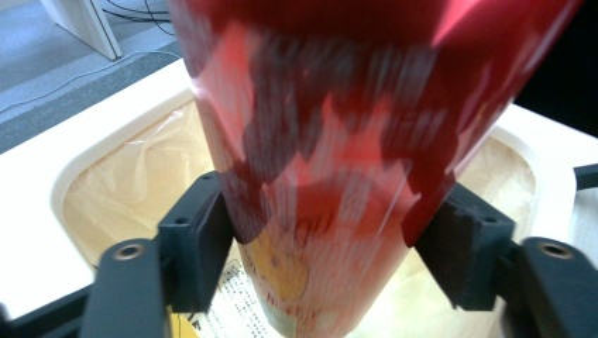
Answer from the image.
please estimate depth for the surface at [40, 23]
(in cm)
162 centimetres
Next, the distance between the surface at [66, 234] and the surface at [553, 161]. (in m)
0.17 metres
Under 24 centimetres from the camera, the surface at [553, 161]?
yes
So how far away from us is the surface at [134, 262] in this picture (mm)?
61 millimetres
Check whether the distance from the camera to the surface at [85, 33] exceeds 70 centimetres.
yes
